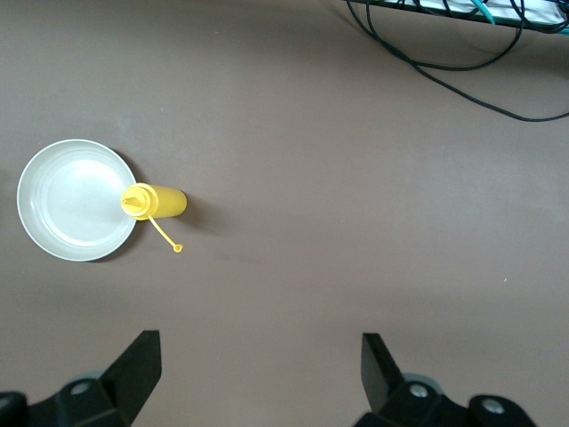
> Would the yellow squeeze bottle near column 153, row 201 be farther from the viewpoint than the beige plate near column 62, row 200?
No.
> What is the depth value of the surface at column 316, row 257?
About 58.4 centimetres.
> ok so the surface at column 93, row 413 and the surface at column 210, row 63, which one is further away from the camera in this shot
The surface at column 210, row 63.
> Give the depth of the surface at column 210, row 141 relative to the camera.
About 57.6 centimetres.
